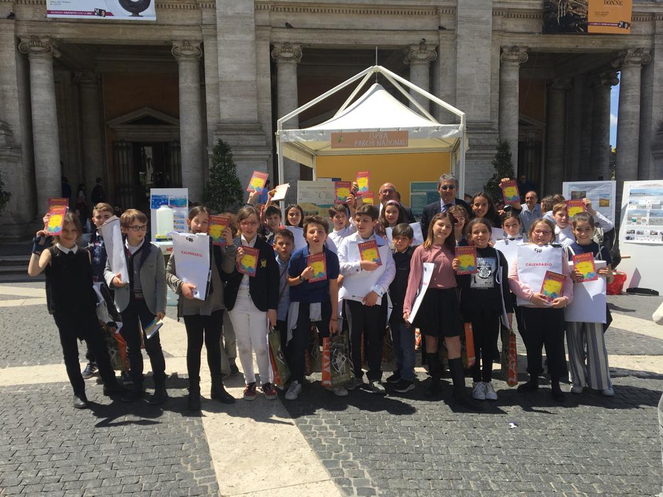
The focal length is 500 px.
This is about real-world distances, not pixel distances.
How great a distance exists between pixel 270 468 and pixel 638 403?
3.45 m

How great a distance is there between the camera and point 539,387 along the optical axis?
200 inches

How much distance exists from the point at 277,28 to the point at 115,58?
821 centimetres

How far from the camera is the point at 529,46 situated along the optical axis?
17.1 metres

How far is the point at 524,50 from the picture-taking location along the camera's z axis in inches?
672

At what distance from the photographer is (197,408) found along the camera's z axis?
4.55m

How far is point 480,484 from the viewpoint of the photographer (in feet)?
11.0

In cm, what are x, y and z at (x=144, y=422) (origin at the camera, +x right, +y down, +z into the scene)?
(-161, 150, 433)

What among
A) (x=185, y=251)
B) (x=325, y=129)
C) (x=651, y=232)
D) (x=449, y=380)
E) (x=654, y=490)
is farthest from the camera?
(x=651, y=232)

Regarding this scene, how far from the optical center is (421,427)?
420cm

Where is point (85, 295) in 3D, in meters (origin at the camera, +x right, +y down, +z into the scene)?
(-2.26, 0.43, 4.63)

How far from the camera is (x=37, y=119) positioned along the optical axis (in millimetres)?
15523

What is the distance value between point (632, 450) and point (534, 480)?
0.98 metres

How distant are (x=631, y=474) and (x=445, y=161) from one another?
305 inches

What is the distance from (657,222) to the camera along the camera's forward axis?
1002cm

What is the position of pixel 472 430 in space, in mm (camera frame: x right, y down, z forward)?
(1161, 1497, 4148)

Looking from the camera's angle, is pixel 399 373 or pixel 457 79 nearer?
pixel 399 373

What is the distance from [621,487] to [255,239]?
11.1ft

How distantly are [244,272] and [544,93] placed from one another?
2308cm

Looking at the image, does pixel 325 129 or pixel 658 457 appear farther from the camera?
pixel 325 129

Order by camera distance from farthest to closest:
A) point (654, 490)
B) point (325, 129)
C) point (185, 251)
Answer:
1. point (325, 129)
2. point (185, 251)
3. point (654, 490)

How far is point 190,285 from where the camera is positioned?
4.40 metres

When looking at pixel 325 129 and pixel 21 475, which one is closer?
pixel 21 475
